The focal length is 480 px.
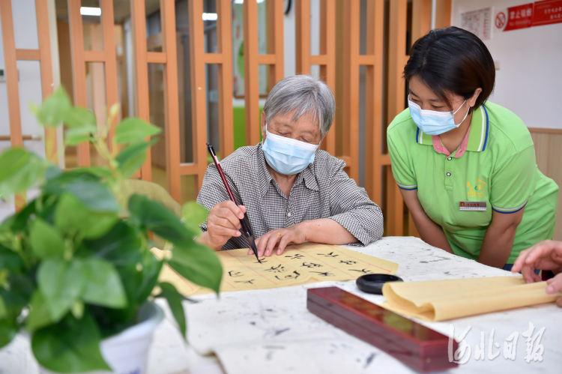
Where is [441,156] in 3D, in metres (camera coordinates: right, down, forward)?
(0.57, -0.11, 1.68)

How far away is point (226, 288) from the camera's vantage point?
3.37ft

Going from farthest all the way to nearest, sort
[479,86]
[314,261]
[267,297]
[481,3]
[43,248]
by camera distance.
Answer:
[481,3] > [479,86] > [314,261] > [267,297] > [43,248]

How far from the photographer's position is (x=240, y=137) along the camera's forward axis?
532cm

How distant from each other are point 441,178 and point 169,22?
127 centimetres

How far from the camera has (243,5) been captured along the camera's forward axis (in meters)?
2.12

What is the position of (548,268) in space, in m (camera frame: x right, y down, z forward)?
(0.65, 0.20, 1.15)

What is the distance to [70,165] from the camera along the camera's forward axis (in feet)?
24.1

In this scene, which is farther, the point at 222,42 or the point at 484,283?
the point at 222,42

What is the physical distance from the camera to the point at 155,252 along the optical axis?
4.30ft

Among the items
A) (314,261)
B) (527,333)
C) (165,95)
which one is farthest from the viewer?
(165,95)

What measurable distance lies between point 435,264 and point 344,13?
151 cm

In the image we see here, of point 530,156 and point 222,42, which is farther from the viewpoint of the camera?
point 222,42

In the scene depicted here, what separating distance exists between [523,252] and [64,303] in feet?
3.22

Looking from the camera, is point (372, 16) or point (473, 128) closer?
point (473, 128)

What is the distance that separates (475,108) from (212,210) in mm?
960

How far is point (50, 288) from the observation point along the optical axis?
425 millimetres

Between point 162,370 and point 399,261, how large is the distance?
752 millimetres

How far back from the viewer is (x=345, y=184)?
1709 millimetres

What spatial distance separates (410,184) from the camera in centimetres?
173

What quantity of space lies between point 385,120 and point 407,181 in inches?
98.0

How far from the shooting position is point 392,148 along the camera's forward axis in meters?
1.76

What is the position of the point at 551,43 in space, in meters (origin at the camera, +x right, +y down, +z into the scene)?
(1.42, -0.75, 2.50)
